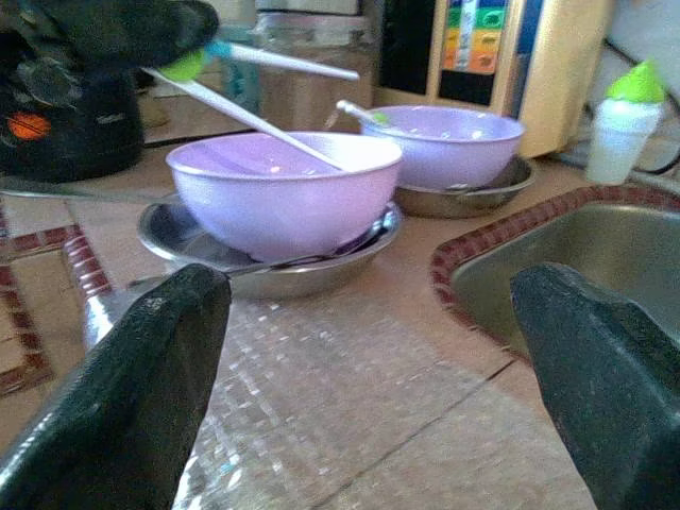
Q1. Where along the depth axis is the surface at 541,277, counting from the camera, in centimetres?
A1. Approx. 8.8 cm

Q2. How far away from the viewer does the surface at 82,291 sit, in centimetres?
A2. Approx. 25.4 cm

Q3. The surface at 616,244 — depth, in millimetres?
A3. Approx. 418 mm

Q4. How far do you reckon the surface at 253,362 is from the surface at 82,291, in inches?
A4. Approx. 5.2 in

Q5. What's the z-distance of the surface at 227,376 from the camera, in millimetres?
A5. Approx. 187 mm

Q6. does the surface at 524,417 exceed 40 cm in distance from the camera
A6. Nope

